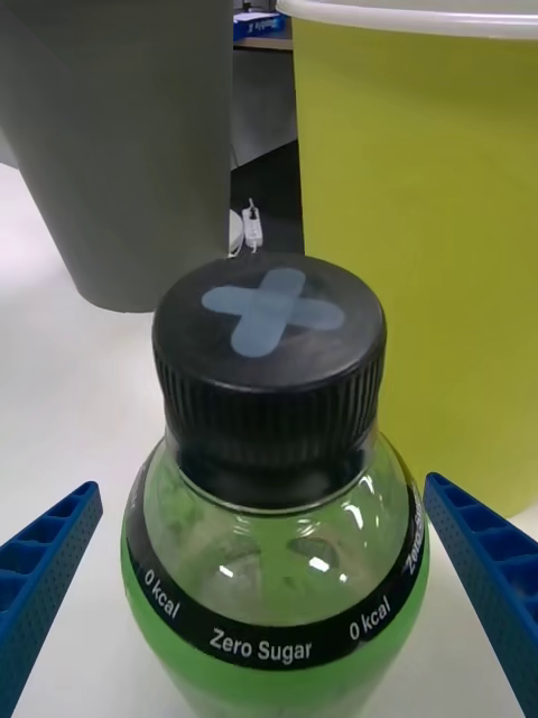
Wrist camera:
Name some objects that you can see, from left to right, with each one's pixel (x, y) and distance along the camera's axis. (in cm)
gray bucket: [114, 116]; 28.1 cm
blue box: [243, 27]; 168.1 cm
white power adapter: [253, 233]; 200.7 cm
yellow-green bucket: [418, 120]; 11.3 cm

